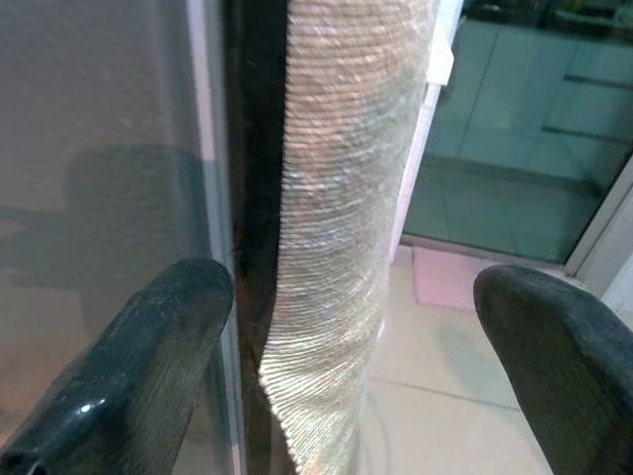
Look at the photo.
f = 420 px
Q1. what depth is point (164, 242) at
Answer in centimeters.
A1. about 11.1 cm

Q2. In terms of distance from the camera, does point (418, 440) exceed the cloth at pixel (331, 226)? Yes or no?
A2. yes

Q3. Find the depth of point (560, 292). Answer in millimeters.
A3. about 77 mm

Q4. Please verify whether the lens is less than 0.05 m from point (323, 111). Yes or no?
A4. no

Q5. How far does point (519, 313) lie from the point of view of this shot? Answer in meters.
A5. about 0.084 m

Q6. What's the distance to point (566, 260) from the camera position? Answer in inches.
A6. about 56.0 in

